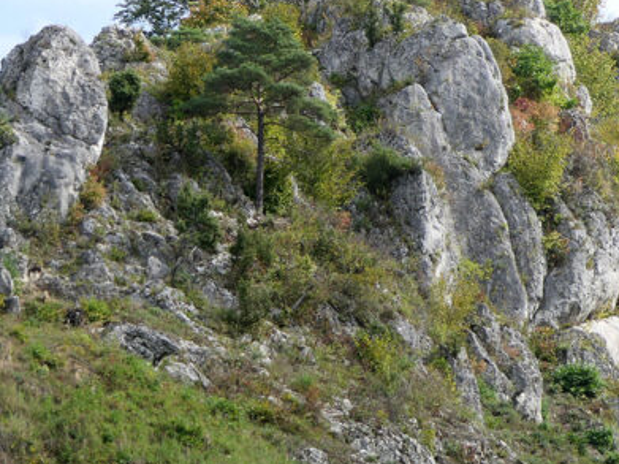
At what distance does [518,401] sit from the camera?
40.1 meters

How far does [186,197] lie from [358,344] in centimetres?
781

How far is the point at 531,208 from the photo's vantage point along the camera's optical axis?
47.5 m

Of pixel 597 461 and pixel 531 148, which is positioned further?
pixel 531 148

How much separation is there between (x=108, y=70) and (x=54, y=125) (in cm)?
725

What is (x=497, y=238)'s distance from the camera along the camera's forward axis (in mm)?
45637

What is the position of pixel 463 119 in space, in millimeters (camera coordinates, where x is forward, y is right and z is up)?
(48817, 6300, 4613)

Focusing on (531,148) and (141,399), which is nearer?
(141,399)

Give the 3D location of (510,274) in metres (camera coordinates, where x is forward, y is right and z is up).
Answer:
(45.04, 7.73, -1.72)

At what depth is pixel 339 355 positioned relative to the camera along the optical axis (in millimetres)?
36586

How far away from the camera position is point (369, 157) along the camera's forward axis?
4405 cm

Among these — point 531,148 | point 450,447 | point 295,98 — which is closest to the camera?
point 450,447

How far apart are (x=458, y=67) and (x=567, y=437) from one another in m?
17.7

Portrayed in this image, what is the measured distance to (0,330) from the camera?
103ft

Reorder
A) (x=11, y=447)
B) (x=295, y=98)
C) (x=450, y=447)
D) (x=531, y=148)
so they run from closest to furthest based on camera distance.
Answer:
(x=11, y=447), (x=450, y=447), (x=295, y=98), (x=531, y=148)

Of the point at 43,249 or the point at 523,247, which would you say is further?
the point at 523,247

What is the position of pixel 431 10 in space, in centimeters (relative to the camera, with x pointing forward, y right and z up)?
(5439, 549, 1014)

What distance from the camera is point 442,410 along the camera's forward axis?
119 ft

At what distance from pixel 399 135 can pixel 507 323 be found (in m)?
8.79

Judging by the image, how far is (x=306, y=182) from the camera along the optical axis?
43288mm

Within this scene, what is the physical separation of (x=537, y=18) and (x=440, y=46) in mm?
8642

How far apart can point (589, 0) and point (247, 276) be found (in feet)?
118

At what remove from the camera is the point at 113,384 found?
30689 mm
